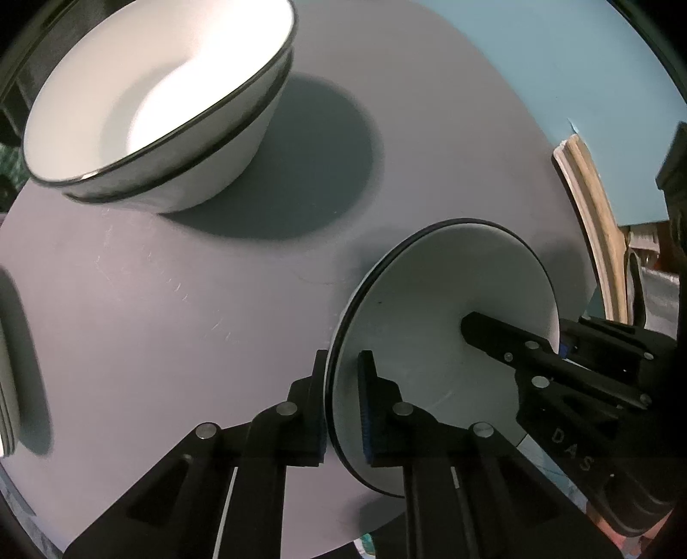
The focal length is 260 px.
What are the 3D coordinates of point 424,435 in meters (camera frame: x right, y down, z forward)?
(0.023, 0.041, 0.065)

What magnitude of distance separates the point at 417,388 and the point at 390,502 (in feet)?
0.328

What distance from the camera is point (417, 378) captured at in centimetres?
13.9

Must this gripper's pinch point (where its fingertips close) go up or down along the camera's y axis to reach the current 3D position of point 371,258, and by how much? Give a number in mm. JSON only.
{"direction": "up", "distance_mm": 53}

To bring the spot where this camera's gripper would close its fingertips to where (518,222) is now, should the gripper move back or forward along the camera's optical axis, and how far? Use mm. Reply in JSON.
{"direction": "forward", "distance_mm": 39}

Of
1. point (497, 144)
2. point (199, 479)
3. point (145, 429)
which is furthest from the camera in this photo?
point (497, 144)

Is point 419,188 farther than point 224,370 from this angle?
Yes

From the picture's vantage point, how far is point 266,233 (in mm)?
131

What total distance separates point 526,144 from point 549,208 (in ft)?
0.213

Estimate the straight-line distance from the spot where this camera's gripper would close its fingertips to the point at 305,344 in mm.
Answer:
21

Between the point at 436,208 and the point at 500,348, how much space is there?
0.091 metres

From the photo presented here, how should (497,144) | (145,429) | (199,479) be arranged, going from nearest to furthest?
(199,479), (145,429), (497,144)

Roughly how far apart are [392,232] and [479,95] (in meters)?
0.171

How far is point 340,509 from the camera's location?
0.455 feet

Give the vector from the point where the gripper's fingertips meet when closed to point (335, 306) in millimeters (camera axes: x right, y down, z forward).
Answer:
(-4, -27, 8)

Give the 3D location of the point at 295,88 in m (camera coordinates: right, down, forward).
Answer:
(-0.031, -0.131, 0.133)

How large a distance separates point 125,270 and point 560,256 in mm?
334

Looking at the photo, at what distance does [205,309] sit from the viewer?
122 mm

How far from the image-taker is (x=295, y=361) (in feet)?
0.436

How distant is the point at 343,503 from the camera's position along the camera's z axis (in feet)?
0.457

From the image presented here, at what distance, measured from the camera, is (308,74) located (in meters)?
0.134

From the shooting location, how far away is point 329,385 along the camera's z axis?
94 mm

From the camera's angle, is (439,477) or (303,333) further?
(303,333)

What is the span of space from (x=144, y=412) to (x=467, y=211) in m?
0.238

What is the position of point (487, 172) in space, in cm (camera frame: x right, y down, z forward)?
(10.7, -8.9, 16.2)

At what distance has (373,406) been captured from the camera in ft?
0.262

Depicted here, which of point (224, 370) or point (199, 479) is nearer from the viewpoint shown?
point (199, 479)
